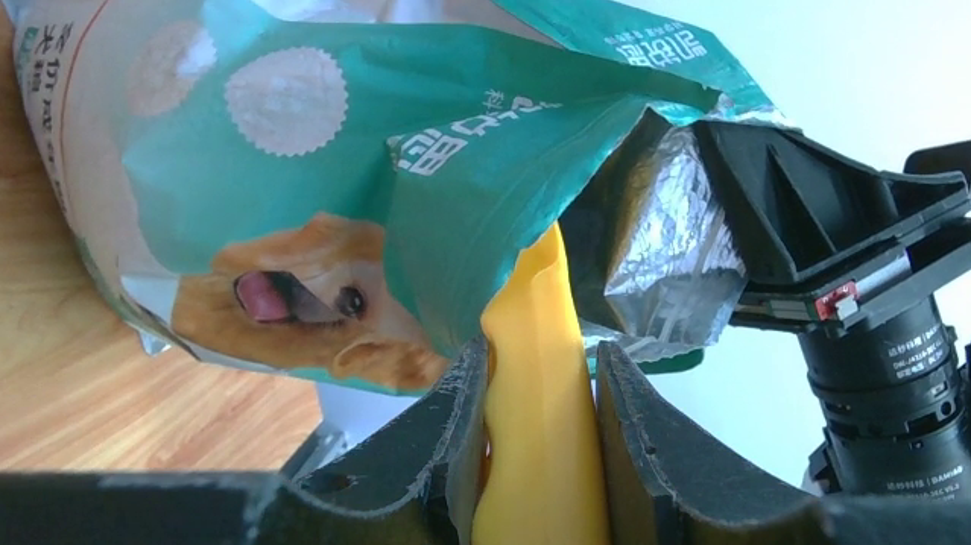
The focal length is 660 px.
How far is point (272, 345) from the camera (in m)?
0.275
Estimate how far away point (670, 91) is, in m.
0.206
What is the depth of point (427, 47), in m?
0.230
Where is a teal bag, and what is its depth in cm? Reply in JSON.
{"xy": [328, 117], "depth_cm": 23.6}
